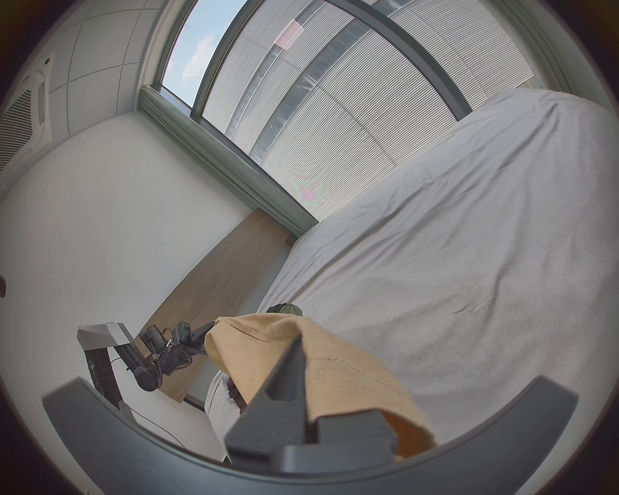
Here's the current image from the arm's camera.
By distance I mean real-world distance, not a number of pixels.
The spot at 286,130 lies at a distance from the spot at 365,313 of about 131.1cm.
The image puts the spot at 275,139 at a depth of 117.7cm.
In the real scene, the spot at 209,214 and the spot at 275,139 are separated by 80.5cm, point to point.
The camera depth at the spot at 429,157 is 61.6cm.
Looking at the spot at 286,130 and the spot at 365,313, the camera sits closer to the spot at 365,313.
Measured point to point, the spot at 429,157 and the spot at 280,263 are 124.5cm apart.
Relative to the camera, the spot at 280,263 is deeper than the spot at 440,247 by 108.9cm.
